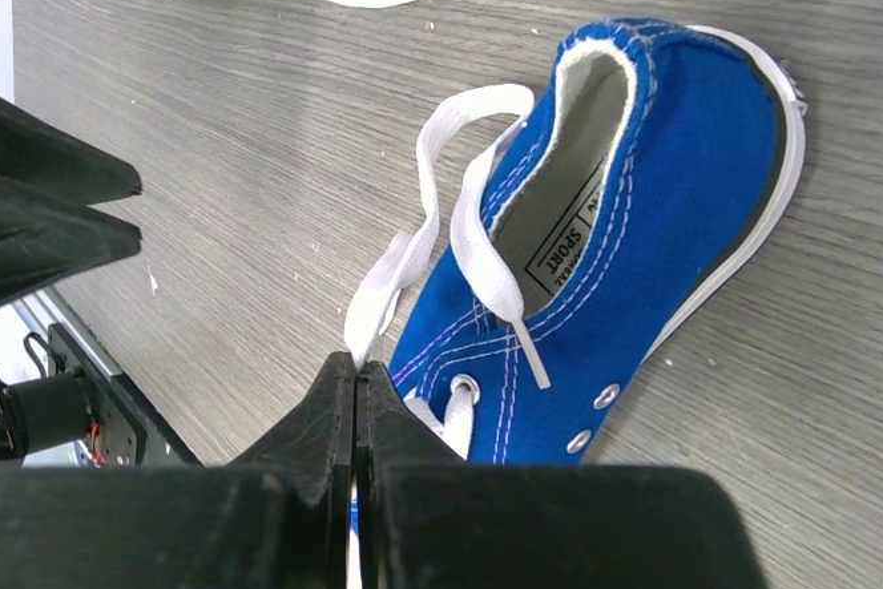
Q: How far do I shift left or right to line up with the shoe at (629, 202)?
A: Roughly 55 millimetres right for the shoe at (629, 202).
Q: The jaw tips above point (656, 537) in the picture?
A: Yes.
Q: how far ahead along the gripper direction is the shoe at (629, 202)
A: The shoe at (629, 202): 6 millimetres.
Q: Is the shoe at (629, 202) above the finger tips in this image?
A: Yes.
